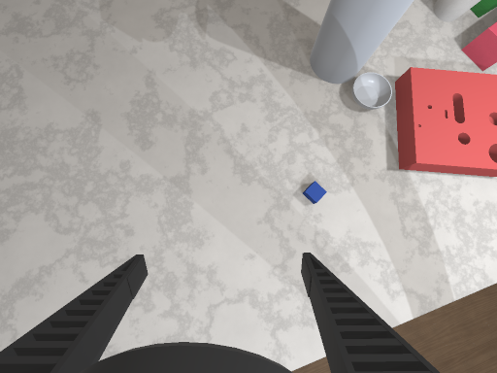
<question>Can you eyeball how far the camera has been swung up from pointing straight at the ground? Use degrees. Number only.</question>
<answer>10</answer>
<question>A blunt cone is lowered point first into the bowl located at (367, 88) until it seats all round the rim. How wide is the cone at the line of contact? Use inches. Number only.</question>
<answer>3.1</answer>
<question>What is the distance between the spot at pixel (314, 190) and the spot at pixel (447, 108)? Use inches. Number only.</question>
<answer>12.5</answer>
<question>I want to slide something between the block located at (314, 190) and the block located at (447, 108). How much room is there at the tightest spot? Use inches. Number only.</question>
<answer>6.9</answer>
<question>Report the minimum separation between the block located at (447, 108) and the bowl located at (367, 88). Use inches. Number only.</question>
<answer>1.0</answer>
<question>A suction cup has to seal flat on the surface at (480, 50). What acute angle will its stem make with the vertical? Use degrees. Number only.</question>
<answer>90</answer>
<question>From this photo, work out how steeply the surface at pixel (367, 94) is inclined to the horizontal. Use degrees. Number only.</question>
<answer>0</answer>
